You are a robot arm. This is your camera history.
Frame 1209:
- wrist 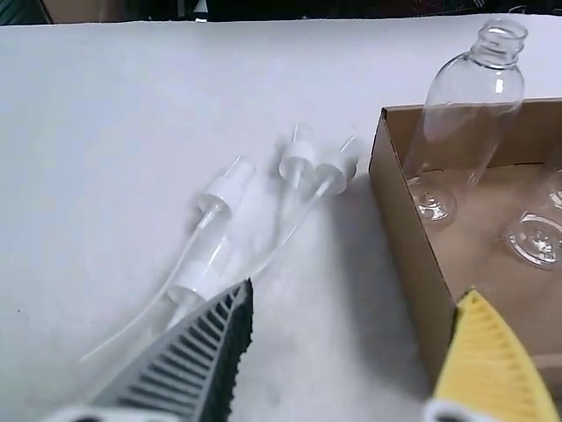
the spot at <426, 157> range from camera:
221 mm
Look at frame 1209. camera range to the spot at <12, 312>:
206 mm
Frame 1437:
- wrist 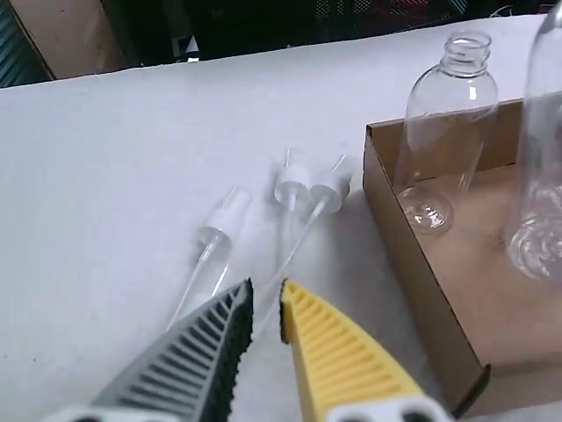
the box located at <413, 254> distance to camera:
193 mm
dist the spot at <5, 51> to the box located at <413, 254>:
1194 mm
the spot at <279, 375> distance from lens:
196 mm
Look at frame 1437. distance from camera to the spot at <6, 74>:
998 mm
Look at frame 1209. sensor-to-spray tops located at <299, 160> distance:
258 mm
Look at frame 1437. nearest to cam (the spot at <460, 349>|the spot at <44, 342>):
the spot at <460, 349>
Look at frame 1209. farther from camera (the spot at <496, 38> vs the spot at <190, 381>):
the spot at <496, 38>
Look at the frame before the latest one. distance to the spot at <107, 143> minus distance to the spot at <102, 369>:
107 mm
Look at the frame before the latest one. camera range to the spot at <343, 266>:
225 mm
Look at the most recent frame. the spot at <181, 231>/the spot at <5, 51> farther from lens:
the spot at <5, 51>
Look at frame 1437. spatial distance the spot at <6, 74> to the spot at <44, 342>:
1050 mm
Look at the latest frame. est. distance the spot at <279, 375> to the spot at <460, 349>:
86 mm
